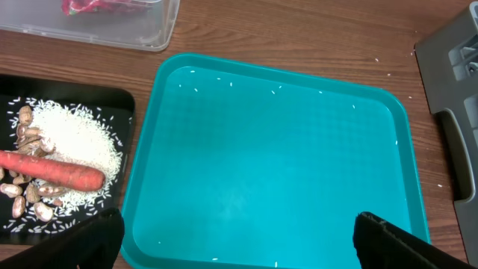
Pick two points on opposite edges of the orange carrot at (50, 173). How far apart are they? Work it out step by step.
Actual span ≈ 2.4 cm
Edges: (49, 182), (53, 160)
Apparent span = √((53 − 49)² + (182 − 160)²) = 22 px
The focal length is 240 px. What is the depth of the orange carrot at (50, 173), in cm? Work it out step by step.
Distance from the camera = focal length × actual span / apparent span = 240 × 2.4 / 22 = 26.2 cm
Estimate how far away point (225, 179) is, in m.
0.330
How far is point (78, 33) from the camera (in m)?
0.362
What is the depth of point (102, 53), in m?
0.369
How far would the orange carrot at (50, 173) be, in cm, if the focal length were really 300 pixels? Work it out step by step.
Distance from the camera = focal length × actual span / apparent span = 300 × 2.4 / 22 = 32.7 cm
